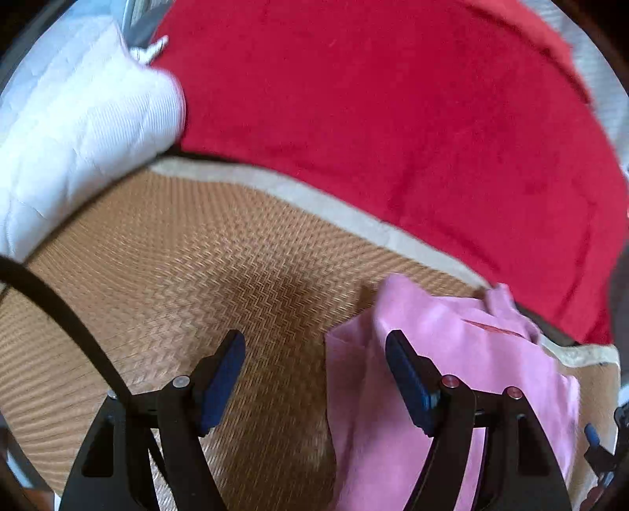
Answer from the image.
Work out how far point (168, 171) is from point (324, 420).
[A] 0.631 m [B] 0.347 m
[B] 0.347 m
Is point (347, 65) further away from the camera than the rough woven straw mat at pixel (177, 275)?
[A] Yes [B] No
[A] Yes
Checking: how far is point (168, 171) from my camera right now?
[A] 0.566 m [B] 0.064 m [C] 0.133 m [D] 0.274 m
[D] 0.274 m
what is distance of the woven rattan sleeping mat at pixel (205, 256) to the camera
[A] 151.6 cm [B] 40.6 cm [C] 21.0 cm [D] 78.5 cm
[C] 21.0 cm
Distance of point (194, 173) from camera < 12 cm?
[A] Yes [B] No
[B] No
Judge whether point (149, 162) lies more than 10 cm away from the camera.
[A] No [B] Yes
[B] Yes
